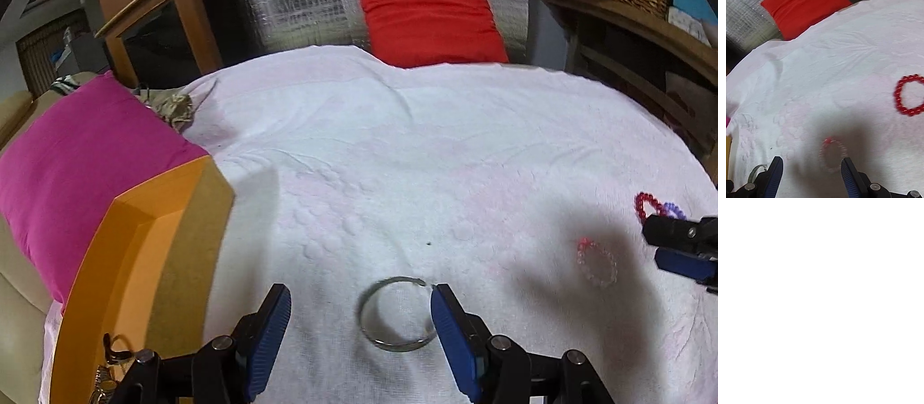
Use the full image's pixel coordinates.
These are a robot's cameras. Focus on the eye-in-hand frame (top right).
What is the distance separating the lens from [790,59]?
0.434 m

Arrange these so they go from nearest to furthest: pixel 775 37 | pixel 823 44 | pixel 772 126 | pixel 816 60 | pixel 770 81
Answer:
pixel 772 126 < pixel 816 60 < pixel 823 44 < pixel 770 81 < pixel 775 37

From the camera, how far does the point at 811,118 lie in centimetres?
23.5

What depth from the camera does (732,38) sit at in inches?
32.33

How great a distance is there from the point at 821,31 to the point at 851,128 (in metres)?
0.378

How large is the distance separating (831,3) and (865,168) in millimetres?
720

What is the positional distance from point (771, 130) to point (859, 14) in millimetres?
426

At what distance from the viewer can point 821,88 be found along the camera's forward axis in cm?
25.8

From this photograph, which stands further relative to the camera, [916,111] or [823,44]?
[823,44]

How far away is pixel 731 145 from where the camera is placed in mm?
360

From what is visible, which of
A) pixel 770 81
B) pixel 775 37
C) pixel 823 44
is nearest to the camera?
pixel 823 44

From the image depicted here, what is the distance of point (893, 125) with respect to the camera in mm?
157

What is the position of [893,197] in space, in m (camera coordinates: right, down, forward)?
(0.045, 0.057, 0.063)

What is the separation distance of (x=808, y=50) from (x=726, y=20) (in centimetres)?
81.5

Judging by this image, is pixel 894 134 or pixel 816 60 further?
pixel 816 60

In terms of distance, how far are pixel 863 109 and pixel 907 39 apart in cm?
17.6

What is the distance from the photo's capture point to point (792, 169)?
0.199 metres

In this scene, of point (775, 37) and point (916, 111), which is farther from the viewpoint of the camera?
point (775, 37)

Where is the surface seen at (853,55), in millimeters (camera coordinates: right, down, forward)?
(57, -87, 268)

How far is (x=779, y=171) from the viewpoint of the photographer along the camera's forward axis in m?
0.094

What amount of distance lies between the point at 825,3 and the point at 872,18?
390 mm

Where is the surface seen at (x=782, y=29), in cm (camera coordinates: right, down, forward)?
(-21.6, -38.9, 67.8)

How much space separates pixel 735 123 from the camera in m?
0.416
